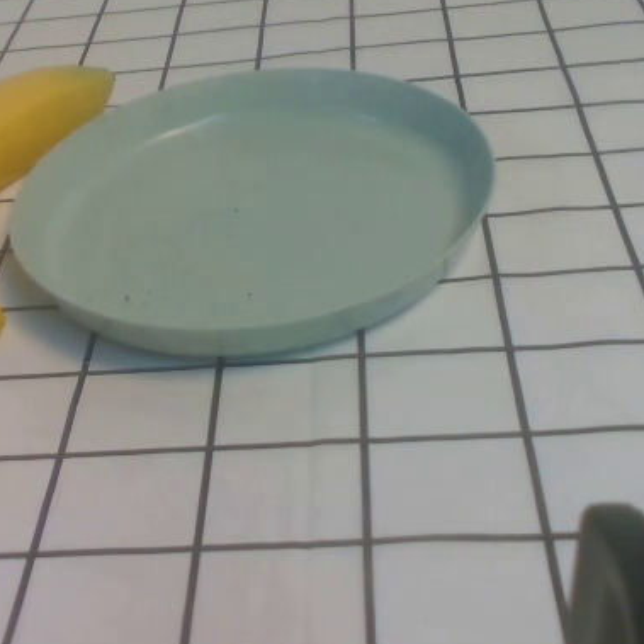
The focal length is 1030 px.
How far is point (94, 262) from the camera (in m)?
0.398
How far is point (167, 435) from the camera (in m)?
0.326
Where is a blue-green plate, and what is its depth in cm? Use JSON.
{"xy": [269, 209], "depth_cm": 40.9}
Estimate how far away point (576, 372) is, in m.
0.324
